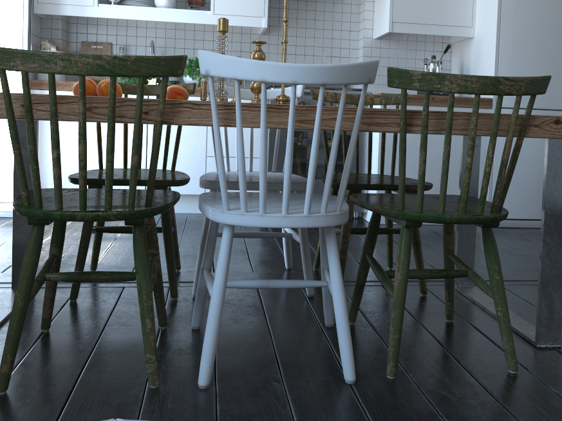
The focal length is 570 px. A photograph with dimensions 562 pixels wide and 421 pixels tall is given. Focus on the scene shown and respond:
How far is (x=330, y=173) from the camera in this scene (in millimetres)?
1430

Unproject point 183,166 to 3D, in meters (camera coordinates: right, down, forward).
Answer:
(-0.66, -0.30, 3.88)

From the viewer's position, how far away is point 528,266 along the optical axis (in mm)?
2820

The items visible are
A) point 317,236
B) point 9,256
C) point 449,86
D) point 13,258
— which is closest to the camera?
point 449,86

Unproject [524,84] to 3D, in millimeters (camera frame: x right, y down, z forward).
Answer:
(642, -330, 1448)

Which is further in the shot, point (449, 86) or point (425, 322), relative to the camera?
point (425, 322)

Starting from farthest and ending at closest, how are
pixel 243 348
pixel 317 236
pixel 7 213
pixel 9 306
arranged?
pixel 7 213
pixel 317 236
pixel 9 306
pixel 243 348

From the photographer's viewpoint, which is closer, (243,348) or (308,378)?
(308,378)

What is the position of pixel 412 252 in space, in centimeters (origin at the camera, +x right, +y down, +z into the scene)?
(70, 22, 305)

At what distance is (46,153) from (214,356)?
2.76 metres

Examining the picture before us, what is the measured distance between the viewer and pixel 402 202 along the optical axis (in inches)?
61.3

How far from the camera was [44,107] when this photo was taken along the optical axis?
1.37m

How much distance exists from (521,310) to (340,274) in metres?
0.99

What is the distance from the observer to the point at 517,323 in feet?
6.48

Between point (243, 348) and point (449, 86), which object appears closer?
point (449, 86)

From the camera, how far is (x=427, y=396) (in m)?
1.48

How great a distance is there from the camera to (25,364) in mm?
1585

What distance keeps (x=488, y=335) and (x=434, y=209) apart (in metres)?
0.56

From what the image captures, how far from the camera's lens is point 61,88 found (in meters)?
3.69

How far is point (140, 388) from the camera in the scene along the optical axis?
4.84 feet

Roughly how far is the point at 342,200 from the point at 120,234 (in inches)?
80.3

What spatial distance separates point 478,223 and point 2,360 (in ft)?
4.07

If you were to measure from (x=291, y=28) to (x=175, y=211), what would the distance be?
5.48ft
